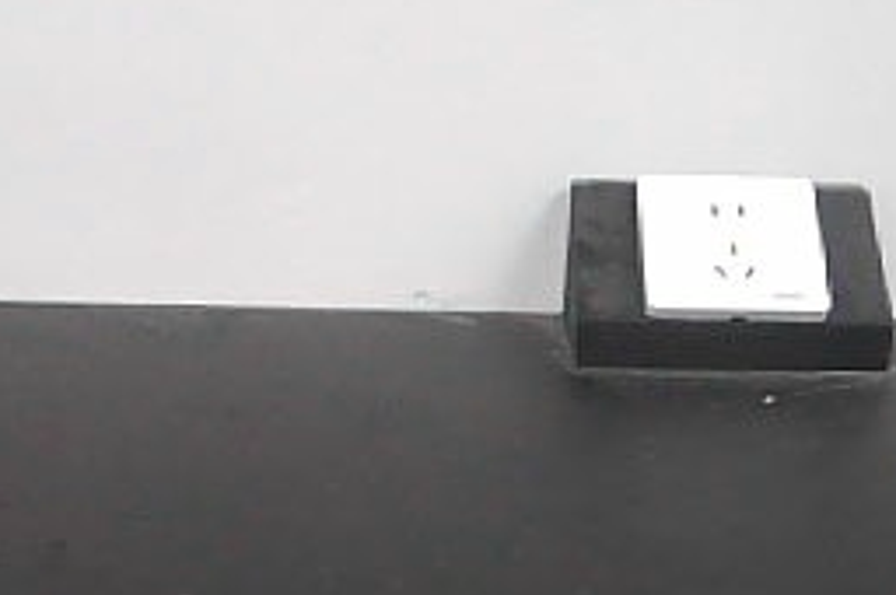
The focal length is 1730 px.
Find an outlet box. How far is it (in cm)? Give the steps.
Pixel: (733, 239)
Edge pixels: (642, 248), (820, 248)
Span in pixels = 820 − 642 = 178 px
True span ≈ 8.4 cm
Distance = focal length × true span / span in pixels = 1730 × 8.4 / 178 = 81.6 cm
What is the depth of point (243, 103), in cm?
82.9
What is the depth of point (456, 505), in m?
0.640
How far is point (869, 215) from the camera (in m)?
0.827
